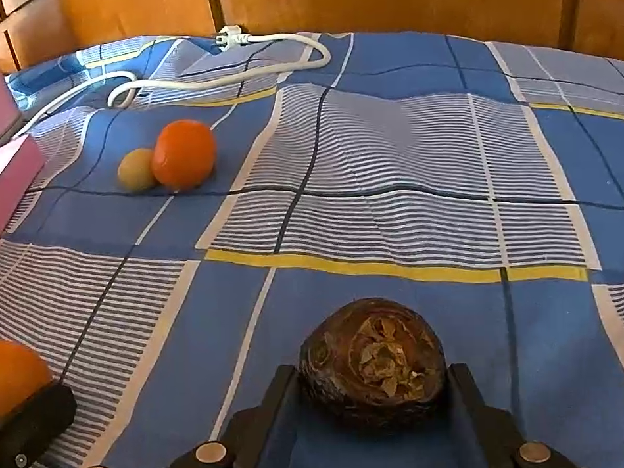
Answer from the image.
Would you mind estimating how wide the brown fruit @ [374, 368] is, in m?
0.040 meters
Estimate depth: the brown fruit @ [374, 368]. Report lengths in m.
0.105 meters
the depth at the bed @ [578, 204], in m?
0.176 meters
